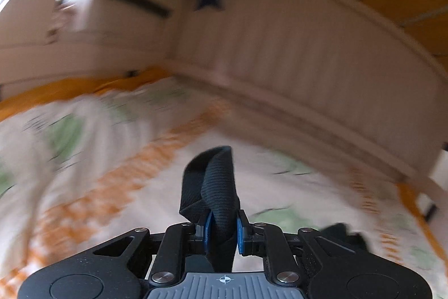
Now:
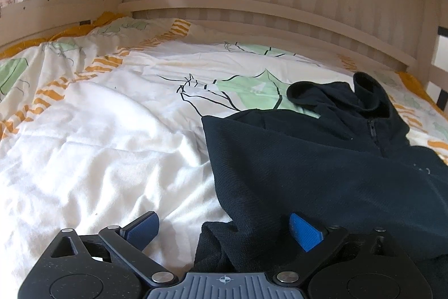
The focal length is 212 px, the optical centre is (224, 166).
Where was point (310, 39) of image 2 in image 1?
[328, 146]
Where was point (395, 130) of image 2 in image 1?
hidden
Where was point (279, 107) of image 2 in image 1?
hidden
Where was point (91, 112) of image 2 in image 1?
hidden
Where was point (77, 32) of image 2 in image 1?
[127, 86]
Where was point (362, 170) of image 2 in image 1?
out of view
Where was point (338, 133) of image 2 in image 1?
hidden
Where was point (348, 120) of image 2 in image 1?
hidden
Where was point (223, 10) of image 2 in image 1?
[259, 100]
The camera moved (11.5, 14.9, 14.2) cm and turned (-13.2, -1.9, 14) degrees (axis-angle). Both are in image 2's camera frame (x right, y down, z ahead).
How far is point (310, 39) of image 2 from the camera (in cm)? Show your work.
Match in image 1: (328, 146)
Lens distortion: too large to triangulate
Estimated depth ≈ 87.9 cm
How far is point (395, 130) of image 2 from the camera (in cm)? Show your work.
Match in image 1: hidden, so can't triangulate
Estimated depth ≈ 24.2 cm
